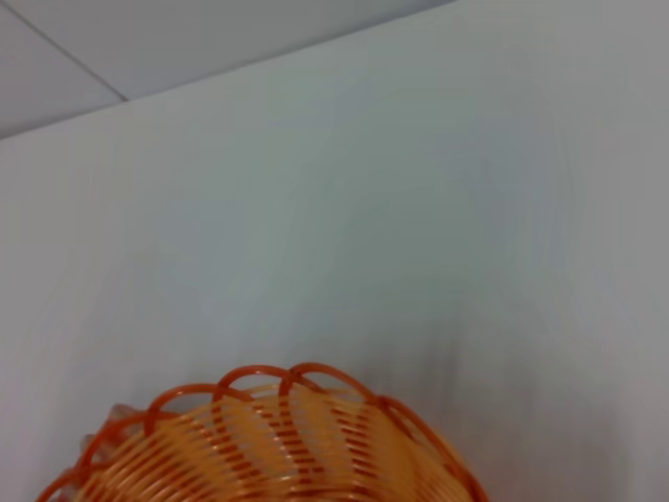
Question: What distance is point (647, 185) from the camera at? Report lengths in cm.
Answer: 24.2 cm

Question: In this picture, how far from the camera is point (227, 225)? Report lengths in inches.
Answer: 14.2 in

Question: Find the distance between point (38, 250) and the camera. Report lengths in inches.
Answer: 18.0 in

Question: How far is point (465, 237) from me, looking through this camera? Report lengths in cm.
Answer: 27.5 cm

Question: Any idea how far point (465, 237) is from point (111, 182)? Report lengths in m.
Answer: 0.277 m

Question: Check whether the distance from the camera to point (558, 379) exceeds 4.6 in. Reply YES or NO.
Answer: YES

